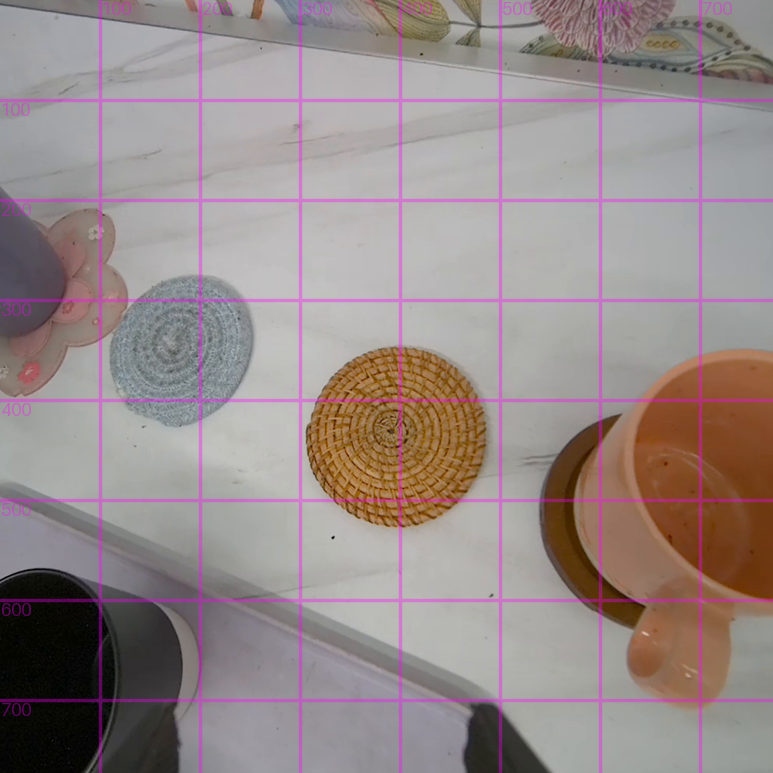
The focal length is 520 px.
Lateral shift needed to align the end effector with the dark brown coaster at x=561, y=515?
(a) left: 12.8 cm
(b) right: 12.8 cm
(b) right: 12.8 cm
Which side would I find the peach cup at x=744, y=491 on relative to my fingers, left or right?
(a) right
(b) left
(a) right
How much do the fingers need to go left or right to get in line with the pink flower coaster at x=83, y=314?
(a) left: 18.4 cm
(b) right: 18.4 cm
(a) left: 18.4 cm
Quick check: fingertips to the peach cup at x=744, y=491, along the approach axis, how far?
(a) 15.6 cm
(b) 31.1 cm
(a) 15.6 cm
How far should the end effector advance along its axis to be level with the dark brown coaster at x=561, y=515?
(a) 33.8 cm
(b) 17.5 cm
(b) 17.5 cm
